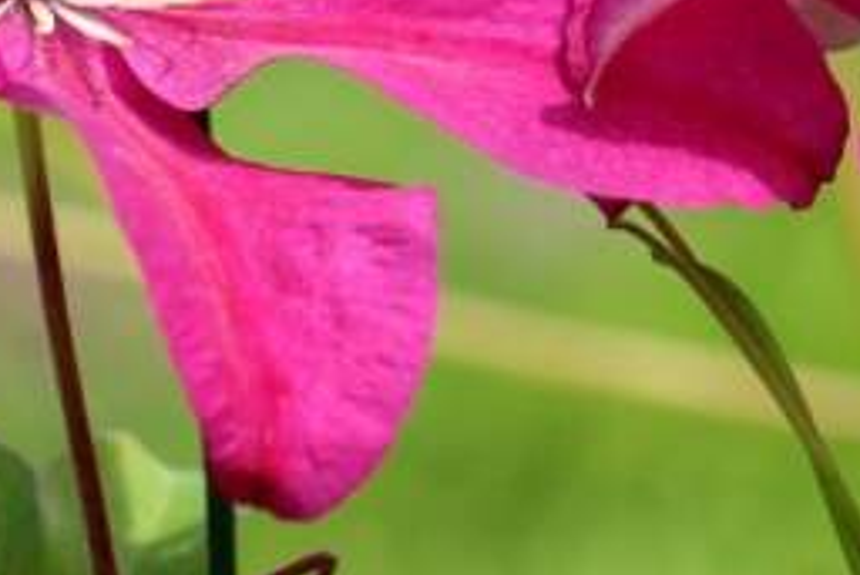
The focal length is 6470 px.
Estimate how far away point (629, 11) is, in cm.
53.8
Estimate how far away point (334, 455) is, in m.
0.520
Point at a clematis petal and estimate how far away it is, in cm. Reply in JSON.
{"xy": [519, 28], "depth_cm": 56.7}
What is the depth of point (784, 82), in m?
0.551
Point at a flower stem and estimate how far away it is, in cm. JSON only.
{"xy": [68, 381], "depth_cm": 55.1}
